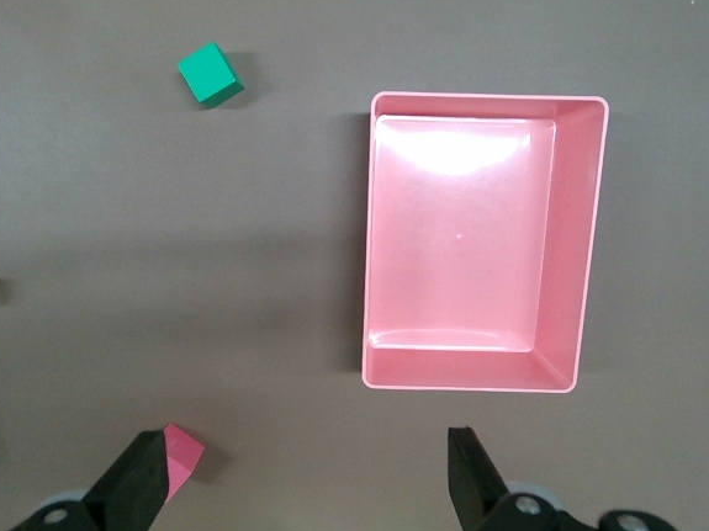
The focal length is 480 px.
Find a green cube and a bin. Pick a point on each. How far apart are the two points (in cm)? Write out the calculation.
Green cube: at (211, 73), depth ≈ 52.6 cm
Bin: at (583, 249), depth ≈ 51.0 cm
Difference in the image plane ≈ 44.9 cm
Depth difference = 52.6 − 51.0 = 1.6 cm
Straight-line distance = √(difference in the image plane² + depth difference²) = √(44.9² + 1.6²) = 44.9 cm
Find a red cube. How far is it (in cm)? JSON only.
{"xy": [184, 452], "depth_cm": 63.4}
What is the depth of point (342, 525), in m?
0.688
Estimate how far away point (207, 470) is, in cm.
67.6
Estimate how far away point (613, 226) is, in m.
0.594
